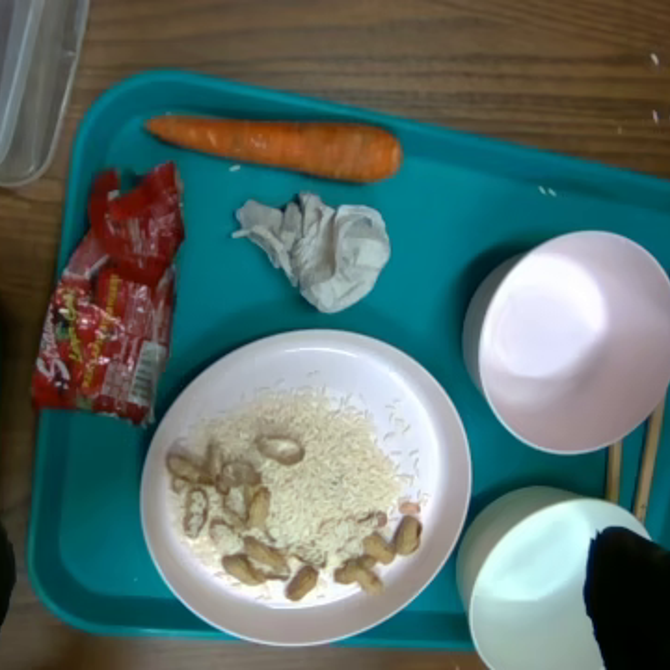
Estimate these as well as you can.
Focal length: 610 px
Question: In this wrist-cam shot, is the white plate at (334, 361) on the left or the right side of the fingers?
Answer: right

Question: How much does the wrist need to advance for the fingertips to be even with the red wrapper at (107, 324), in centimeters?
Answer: approximately 20.0 centimeters

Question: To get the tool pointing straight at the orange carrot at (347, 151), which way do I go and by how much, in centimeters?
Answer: right 2.3 centimeters / up 2.2 centimeters

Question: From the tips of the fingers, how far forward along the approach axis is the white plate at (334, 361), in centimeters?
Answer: approximately 22.5 centimeters

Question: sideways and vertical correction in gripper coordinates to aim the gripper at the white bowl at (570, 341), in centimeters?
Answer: right 16.3 centimeters / down 9.2 centimeters

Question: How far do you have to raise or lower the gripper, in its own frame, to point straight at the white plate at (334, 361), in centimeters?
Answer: down 8.9 centimeters

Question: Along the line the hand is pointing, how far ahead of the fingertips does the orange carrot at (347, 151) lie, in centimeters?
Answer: approximately 24.0 centimeters

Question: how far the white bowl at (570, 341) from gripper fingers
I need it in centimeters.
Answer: approximately 31.8 centimeters

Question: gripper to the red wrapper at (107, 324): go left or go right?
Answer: left

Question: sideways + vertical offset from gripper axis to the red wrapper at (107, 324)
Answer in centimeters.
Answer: left 9.6 centimeters / down 5.5 centimeters

